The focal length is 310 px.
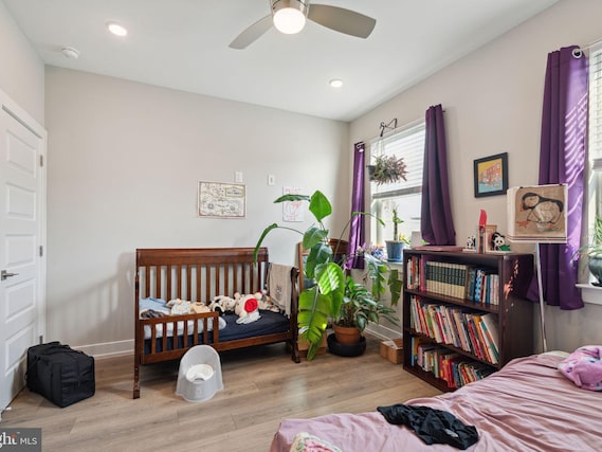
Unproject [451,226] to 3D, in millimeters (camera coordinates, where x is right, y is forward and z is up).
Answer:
(1295, 2612, 0)

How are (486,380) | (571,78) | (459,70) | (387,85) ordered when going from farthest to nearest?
1. (387,85)
2. (459,70)
3. (571,78)
4. (486,380)

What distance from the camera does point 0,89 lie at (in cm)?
197

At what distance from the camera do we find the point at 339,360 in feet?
9.62

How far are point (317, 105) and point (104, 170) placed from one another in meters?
2.35

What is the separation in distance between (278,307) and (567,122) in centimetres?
269

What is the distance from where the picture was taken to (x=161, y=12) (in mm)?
2097

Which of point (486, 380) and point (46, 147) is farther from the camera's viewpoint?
point (46, 147)

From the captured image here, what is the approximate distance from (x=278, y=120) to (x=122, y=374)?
3034 mm

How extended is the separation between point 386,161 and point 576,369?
225 cm

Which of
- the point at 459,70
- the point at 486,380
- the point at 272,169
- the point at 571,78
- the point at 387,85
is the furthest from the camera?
the point at 272,169

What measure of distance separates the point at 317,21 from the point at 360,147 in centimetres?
212

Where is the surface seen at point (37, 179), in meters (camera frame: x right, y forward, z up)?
(-2.19, 2.60, 0.39)

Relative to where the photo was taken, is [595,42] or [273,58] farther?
[273,58]

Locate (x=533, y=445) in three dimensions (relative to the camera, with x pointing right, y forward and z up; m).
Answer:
(0.80, 1.04, -0.76)

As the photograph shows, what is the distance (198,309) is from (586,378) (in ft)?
8.66

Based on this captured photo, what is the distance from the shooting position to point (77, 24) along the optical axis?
225 cm

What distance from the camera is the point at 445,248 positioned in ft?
7.81

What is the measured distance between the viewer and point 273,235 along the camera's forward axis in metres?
3.67

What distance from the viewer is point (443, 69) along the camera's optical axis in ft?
8.96

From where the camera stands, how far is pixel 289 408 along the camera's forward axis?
210cm

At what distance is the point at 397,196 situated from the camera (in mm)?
3359

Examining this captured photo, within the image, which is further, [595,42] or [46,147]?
[46,147]
